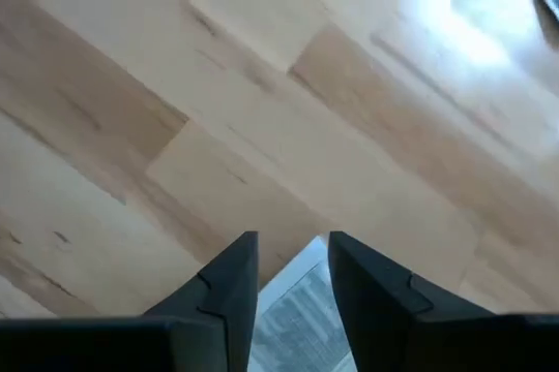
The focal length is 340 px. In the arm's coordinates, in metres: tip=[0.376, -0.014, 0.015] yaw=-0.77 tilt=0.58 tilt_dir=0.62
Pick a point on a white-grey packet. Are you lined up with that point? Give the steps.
White-grey packet: pixel (292, 300)
Where the gripper would land: (284, 245)
Error right in the picture ≈ 0.003 m
Error up in the picture ≈ -0.021 m
Picture right, in the arm's axes = (cos(yaw), sin(yaw)) = (cos(-0.77), sin(-0.77)) = (0.718, -0.696)
Picture up, in the arm's axes = (-sin(yaw), cos(yaw)) = (0.696, 0.718)
Move = error right * picture right + error up * picture up = 0.003 * (0.718, -0.696) + (-0.021) * (0.696, 0.718) = (-0.012, -0.017) m
Target = tip + move = (0.376, -0.014) + (-0.012, -0.017) = (0.364, -0.031) m
Distance to move = sqrt((-0.012)^2 + (-0.017)^2) = 0.021 m
Lined up (within 0.02 m)? 0.021 >= 0.02, so no
